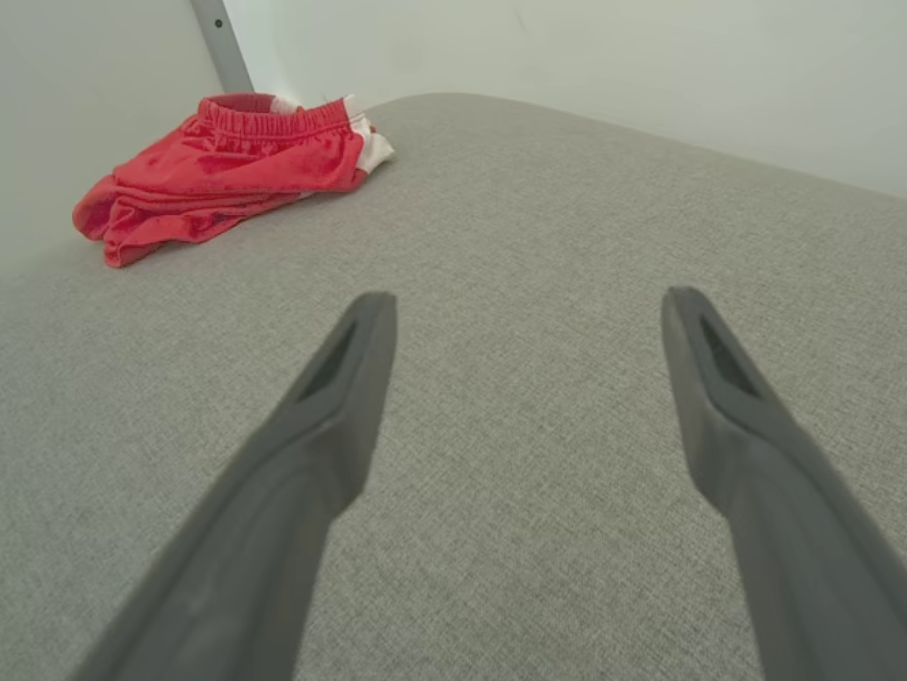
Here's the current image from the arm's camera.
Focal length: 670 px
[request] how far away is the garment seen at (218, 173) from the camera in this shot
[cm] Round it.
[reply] 41 cm
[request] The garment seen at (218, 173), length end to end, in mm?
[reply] 196 mm
